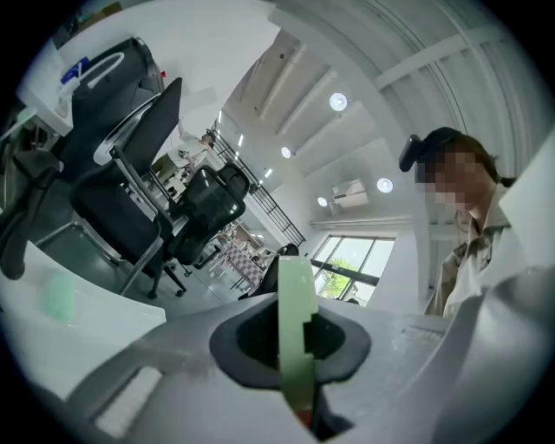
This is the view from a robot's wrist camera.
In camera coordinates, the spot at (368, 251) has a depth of 165.1 in.
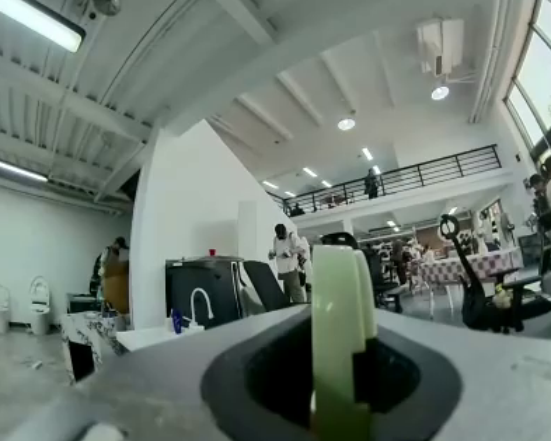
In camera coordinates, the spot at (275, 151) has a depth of 316.1 in.
